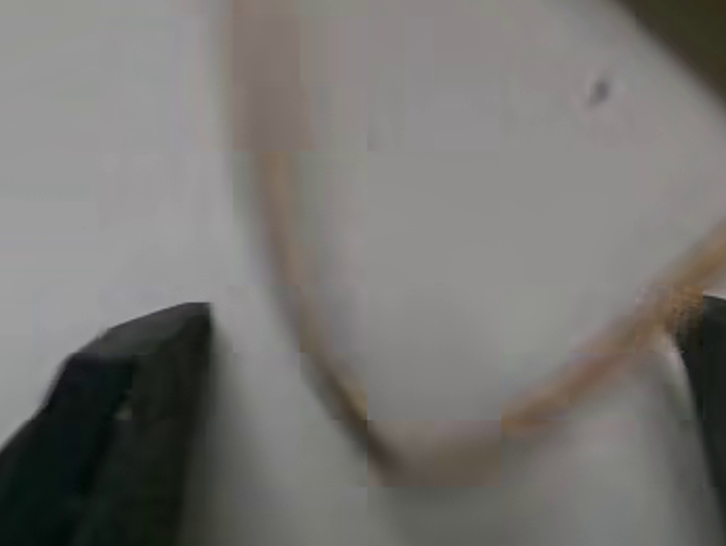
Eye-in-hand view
### Distance of the surface at (x=206, y=379) from the lens? Use mm. Roughly is fine. Format: JSON
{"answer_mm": 102}

### Is the surface at (x=330, y=484) less than 74 millimeters from the camera? Format: JSON
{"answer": false}

### Does the surface at (x=328, y=528) sit beyond the 50 millimeters mark from the camera? Format: JSON
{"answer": true}

### does the camera sit more than 60 millimeters from the surface at (x=647, y=542)
Format: JSON
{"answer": true}

### Who is nearer to the camera, the surface at (x=710, y=322) or the surface at (x=269, y=223)? Format: JSON
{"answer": "surface at (x=710, y=322)"}

### From where this photo was taken, how far away is the surface at (x=240, y=374)? Use mm. Roughly is fine. Format: JSON
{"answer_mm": 104}

### Give me the direct distance from the surface at (x=647, y=542) to the surface at (x=328, y=528). Use mm. Roughly is fine. Format: JSON
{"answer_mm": 38}

